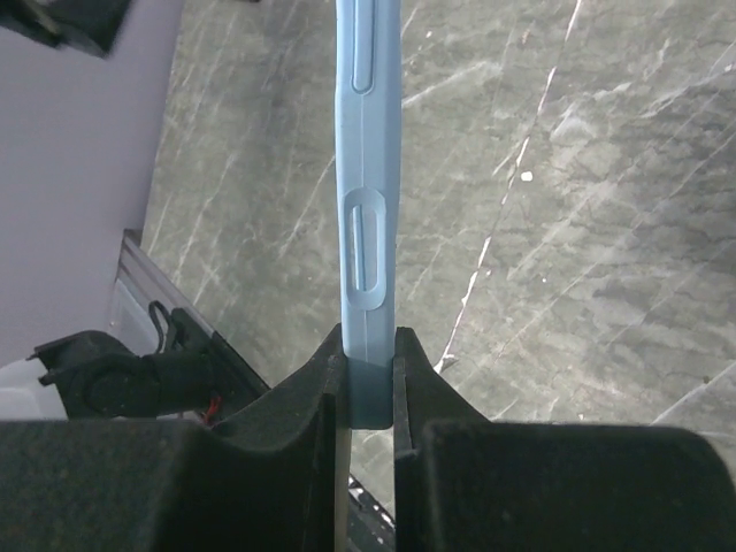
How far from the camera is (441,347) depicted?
0.327 meters

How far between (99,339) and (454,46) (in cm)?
38.5

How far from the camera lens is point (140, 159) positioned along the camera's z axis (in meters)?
0.679

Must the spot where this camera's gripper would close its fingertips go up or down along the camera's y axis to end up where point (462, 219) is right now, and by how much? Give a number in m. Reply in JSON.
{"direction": "up", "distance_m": 0.054}

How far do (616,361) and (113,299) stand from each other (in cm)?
69.9

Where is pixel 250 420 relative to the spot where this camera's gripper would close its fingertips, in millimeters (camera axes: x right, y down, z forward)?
(-21, 5, -70)

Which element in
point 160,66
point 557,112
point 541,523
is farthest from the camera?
point 160,66

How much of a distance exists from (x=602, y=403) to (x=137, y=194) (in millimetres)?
650

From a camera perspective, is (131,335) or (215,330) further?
(131,335)

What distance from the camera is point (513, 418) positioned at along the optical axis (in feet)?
0.948

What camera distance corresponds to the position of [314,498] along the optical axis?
0.076 m

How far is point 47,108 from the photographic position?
0.591m

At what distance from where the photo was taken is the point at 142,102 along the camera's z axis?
0.649m

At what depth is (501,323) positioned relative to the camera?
0.967 ft

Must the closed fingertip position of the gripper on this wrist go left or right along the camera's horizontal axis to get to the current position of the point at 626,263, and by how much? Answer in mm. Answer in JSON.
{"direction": "right", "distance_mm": 128}

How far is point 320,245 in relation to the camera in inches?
16.35

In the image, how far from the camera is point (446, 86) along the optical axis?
1.062 ft

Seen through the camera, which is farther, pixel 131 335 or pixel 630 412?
pixel 131 335

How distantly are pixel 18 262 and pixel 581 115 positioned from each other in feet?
2.212

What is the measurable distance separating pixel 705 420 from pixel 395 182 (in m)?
0.208

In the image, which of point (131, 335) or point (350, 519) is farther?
point (131, 335)

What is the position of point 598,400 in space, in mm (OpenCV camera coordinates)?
(121, 65, 254)

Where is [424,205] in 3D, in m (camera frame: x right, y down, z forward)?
(0.039, -0.048, 0.337)

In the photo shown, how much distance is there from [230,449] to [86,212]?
0.727m

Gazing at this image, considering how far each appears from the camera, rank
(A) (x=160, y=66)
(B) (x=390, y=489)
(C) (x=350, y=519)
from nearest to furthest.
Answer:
(B) (x=390, y=489), (C) (x=350, y=519), (A) (x=160, y=66)

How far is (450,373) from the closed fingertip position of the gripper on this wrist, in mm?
186

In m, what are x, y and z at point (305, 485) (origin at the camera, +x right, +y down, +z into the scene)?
(-0.009, 0.029, 0.069)
